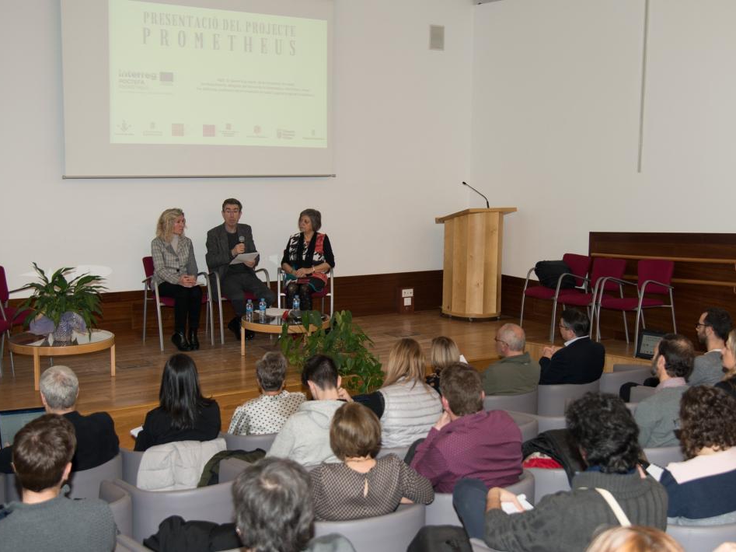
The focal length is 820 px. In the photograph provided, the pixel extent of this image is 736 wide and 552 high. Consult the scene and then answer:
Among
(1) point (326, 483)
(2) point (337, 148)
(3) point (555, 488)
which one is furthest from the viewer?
(2) point (337, 148)

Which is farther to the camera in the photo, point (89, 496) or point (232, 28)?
point (232, 28)

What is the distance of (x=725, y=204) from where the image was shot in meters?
6.75

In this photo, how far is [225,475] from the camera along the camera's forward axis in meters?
3.08

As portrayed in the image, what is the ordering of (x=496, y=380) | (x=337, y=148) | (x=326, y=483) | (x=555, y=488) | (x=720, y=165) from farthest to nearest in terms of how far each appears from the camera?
(x=337, y=148)
(x=720, y=165)
(x=496, y=380)
(x=555, y=488)
(x=326, y=483)

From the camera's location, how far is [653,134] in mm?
7297

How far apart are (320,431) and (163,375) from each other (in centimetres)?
76

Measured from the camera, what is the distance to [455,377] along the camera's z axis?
10.1ft

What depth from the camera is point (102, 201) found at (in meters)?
7.21

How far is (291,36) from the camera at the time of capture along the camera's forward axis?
7860mm

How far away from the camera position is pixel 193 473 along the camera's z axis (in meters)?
3.23

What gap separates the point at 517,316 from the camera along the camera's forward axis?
880 centimetres

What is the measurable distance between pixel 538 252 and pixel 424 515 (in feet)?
20.3

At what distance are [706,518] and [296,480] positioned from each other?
146 cm

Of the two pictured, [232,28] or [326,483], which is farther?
[232,28]

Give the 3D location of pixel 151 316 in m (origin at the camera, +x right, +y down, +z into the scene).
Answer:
(-1.99, 0.38, 7.53)

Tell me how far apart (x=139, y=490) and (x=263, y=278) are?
206 inches

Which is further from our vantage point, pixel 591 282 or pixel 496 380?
pixel 591 282

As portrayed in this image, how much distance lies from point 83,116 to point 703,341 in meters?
5.16

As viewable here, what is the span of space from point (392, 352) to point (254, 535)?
2.08 meters

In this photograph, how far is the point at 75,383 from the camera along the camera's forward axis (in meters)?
3.49

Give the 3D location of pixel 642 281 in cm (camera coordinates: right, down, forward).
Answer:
(236, 5, 704)

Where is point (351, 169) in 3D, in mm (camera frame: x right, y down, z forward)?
(-169, -1099, 8485)
